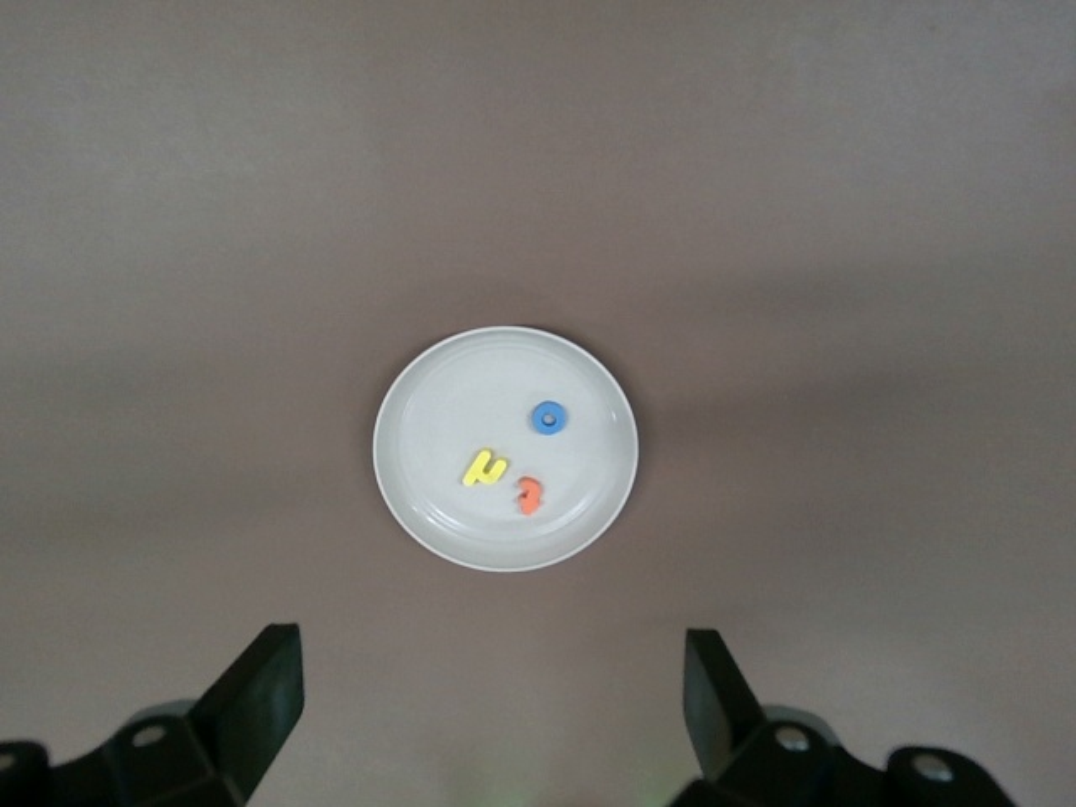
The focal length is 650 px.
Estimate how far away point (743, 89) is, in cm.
43.8
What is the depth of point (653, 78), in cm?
43.4
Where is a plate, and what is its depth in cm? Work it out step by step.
Position in the image: (506, 437)
Edges: (374, 448), (638, 448)
Apparent span = 638 - 374 = 264 px
Actual span ≈ 19.8 cm
Depth = focal length × actual span / apparent span = 650 × 19.8 / 264 = 48.8 cm
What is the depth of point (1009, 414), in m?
0.516
